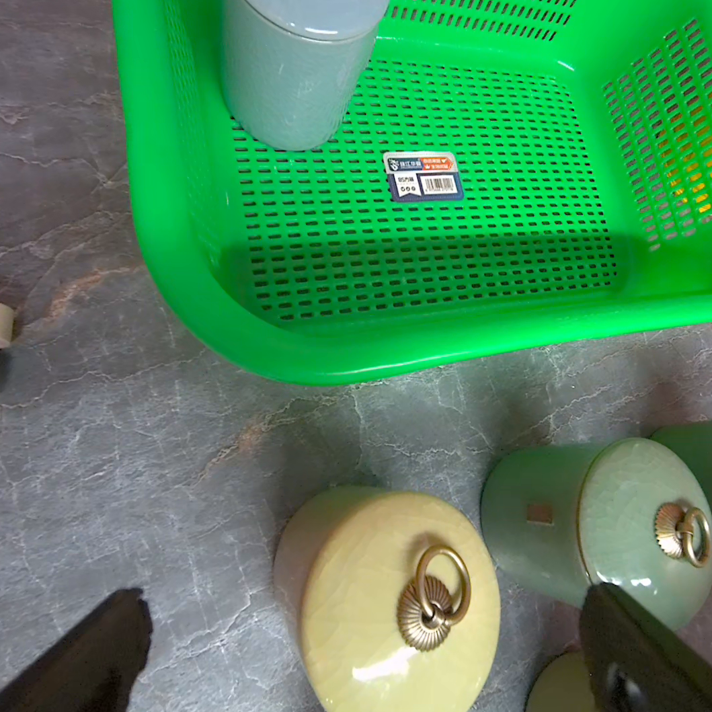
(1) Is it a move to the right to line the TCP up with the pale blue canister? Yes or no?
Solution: no
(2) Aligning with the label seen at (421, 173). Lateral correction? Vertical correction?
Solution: That's 3.9cm right and 5.0cm up.
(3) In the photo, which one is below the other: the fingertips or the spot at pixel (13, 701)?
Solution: The spot at pixel (13, 701) appears below the fingertips in the photo.
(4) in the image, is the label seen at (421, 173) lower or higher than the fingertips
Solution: In the image, the label seen at (421, 173) appears higher than the fingertips.
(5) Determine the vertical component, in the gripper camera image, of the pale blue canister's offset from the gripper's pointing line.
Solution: It's 12.4cm up.
